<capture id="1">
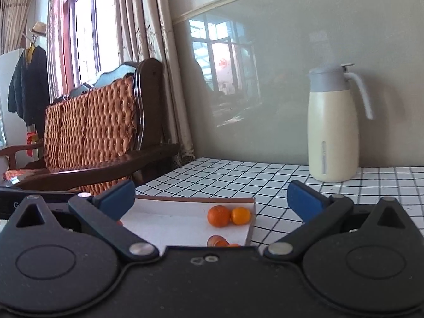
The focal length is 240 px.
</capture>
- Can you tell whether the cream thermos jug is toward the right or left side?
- right
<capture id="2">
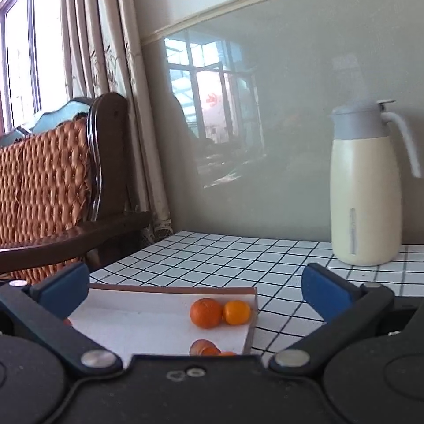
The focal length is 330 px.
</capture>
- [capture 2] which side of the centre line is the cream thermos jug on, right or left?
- right
